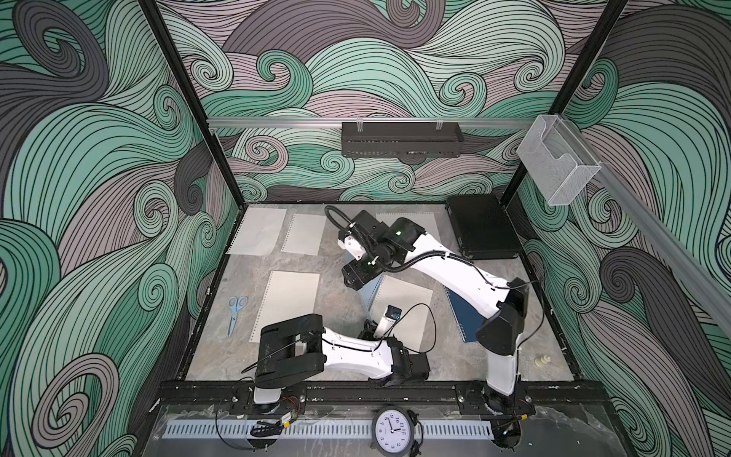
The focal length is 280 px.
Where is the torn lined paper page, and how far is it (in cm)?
(258, 232), 112.8 cm
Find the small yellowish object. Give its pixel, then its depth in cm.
(540, 362), 78.9 cm
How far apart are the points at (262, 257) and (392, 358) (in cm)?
67.5
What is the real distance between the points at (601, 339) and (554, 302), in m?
0.187
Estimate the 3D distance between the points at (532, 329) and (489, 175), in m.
0.618
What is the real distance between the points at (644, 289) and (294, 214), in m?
1.116
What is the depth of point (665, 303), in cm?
61.8
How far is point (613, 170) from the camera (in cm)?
73.4
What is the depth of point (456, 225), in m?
1.099
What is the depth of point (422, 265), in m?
0.516
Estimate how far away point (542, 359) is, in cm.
77.8
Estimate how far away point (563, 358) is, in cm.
81.7
